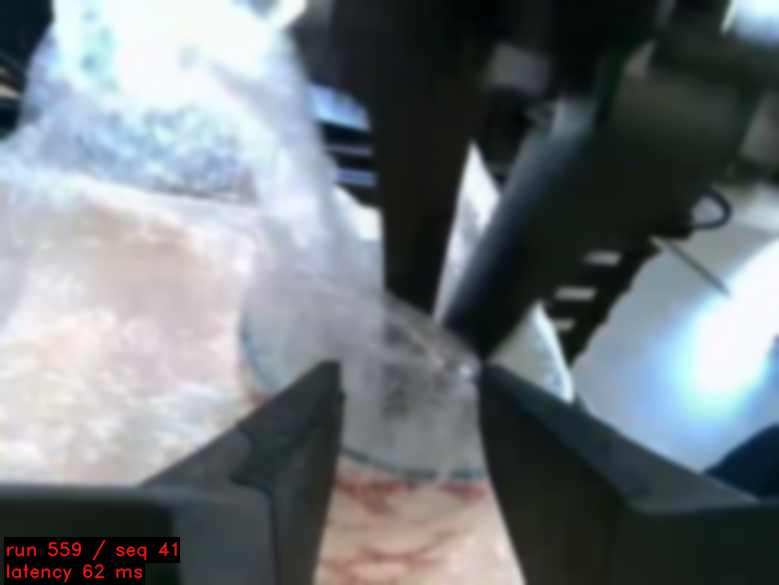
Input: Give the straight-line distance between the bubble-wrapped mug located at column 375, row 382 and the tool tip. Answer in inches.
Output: 0.4
